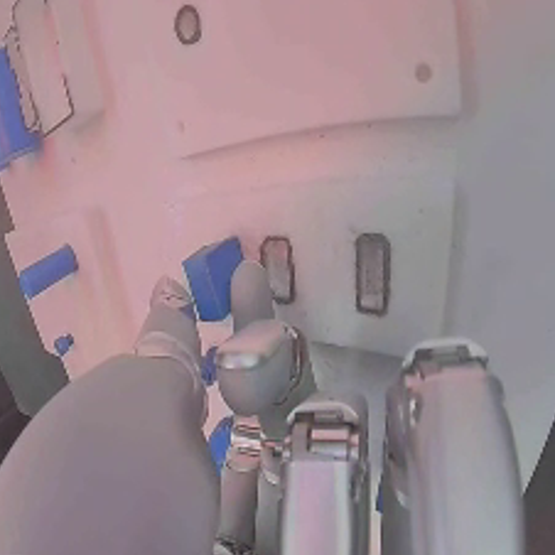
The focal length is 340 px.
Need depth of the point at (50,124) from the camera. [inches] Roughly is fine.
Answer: 6 in
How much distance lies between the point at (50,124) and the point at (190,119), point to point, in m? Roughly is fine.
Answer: 0.09 m
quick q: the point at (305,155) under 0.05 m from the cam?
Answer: no
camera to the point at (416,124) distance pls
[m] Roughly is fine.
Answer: 0.10 m
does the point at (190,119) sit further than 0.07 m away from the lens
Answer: yes
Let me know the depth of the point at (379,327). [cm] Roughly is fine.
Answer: 12 cm
